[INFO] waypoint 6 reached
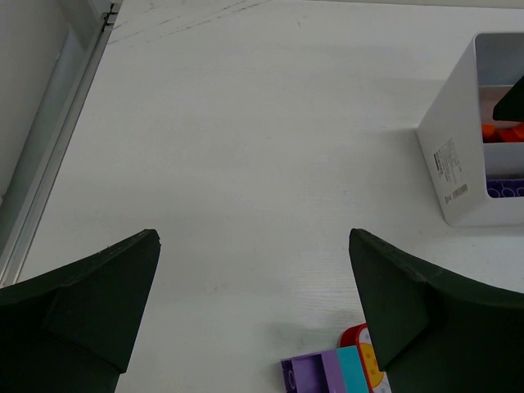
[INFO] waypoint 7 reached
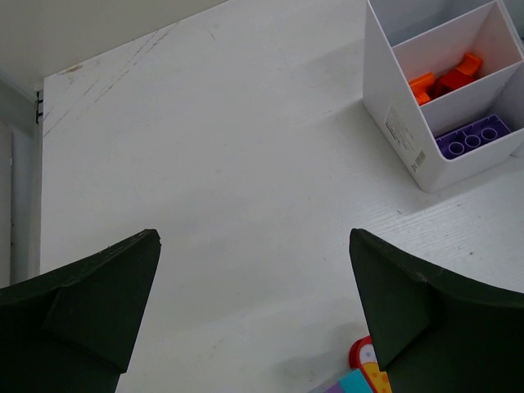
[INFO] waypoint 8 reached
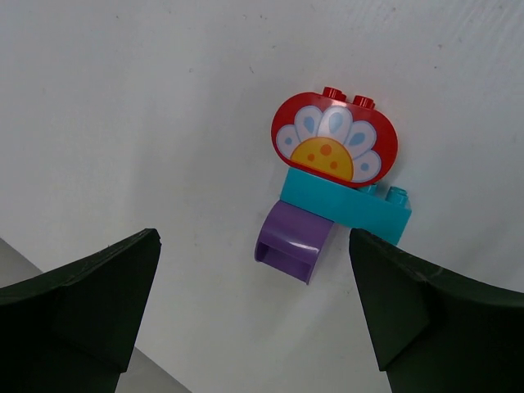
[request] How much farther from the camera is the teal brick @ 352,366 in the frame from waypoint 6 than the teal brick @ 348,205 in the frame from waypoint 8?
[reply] 3.7 in
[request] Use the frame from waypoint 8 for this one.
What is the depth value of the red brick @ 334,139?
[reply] 6.1 in
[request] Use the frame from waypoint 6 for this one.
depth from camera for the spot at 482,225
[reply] 13.7 in
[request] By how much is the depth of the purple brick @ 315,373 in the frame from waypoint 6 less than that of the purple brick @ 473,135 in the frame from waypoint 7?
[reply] 1.9 in
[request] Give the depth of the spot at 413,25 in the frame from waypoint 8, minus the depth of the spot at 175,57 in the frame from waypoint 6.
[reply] -12.4 in
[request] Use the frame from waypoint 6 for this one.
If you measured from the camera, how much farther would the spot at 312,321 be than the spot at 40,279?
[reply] 8.5 in
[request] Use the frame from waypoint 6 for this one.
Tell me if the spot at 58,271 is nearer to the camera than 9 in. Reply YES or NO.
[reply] YES
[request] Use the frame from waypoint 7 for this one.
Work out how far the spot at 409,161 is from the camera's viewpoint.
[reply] 12.8 in
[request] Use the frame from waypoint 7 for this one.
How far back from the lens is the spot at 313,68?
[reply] 16.5 in
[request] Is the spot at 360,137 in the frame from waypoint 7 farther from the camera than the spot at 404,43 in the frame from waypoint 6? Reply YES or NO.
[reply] NO
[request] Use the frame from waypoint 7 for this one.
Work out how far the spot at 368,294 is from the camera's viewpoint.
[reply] 4.8 in
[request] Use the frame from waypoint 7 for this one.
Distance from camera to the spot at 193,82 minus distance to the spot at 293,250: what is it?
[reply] 4.8 in
